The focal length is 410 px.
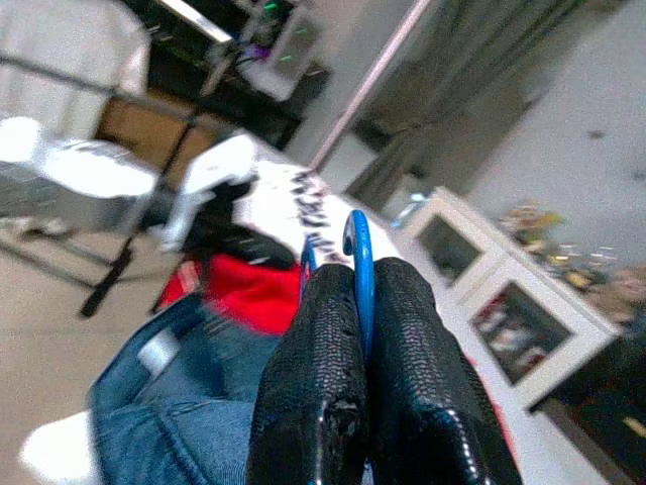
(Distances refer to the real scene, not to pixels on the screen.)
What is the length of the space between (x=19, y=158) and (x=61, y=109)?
3.025ft

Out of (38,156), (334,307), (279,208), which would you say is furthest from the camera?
(279,208)

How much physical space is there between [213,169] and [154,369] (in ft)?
0.56

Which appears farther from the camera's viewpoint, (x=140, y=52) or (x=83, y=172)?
(x=140, y=52)

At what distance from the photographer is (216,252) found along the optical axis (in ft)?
1.14

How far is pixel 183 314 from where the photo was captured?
13.94 inches

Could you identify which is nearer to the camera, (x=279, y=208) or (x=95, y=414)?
(x=95, y=414)

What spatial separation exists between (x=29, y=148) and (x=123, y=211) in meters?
0.07

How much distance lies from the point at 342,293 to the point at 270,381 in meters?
0.02

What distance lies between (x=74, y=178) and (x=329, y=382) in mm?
297

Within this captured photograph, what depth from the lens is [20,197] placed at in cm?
28.3

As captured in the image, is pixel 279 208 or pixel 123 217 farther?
pixel 279 208

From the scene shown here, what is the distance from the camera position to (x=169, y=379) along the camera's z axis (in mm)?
334

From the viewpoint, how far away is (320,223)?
0.91 meters

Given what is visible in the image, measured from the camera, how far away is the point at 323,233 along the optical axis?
0.88 meters

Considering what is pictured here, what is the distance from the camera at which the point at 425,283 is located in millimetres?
83

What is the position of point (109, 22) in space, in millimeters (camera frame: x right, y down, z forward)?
(-549, -556, 1044)

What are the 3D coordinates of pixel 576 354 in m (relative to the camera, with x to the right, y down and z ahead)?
(0.729, 0.331, 1.159)

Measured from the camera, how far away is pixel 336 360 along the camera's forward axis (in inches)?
2.34

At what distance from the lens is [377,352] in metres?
0.07

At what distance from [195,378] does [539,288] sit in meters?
1.19

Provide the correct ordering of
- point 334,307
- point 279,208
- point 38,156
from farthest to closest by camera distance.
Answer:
point 279,208 → point 38,156 → point 334,307

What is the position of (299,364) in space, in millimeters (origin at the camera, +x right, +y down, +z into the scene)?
(-3, 19, 61)
